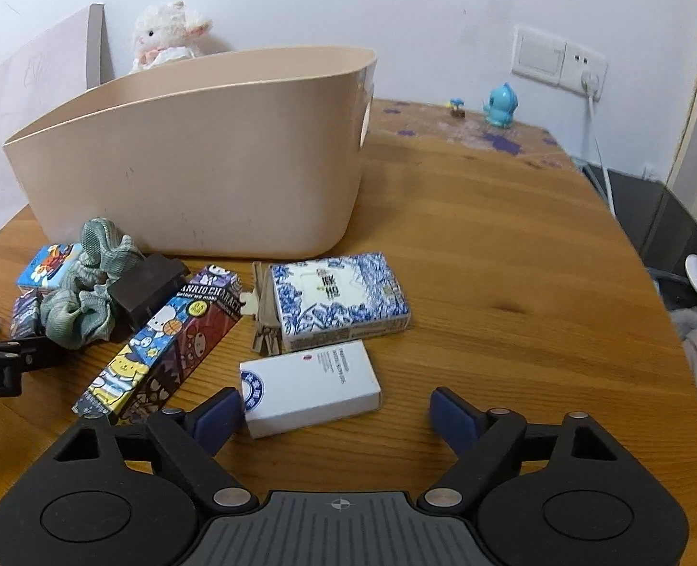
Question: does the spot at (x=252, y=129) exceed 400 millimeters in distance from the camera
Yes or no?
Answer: no

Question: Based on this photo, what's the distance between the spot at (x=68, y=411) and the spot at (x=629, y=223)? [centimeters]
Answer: 60.8

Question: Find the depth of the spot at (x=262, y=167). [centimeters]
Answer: 17.3

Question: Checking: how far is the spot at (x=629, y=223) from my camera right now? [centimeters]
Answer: 37.5

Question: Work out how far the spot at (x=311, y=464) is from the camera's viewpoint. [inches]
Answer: 5.4

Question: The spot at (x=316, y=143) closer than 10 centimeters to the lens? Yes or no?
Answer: no

